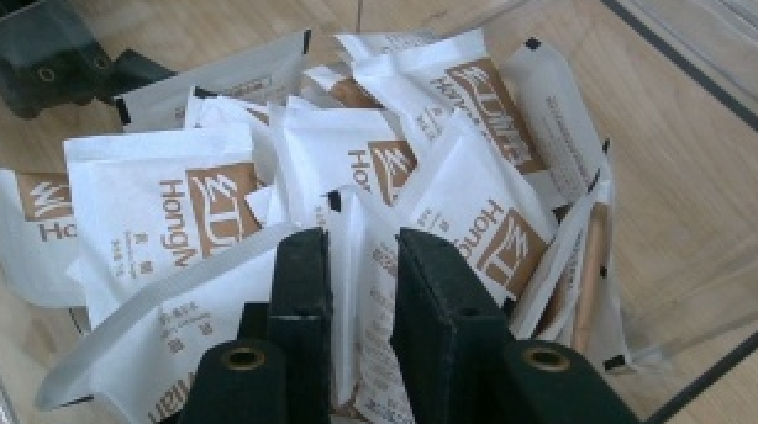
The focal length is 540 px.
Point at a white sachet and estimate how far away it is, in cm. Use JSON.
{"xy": [164, 183], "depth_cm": 14.2}
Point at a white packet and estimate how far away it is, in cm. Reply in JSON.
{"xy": [30, 218], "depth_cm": 14.4}
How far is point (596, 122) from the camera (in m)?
0.231
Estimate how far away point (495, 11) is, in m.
0.256
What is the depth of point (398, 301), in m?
0.097
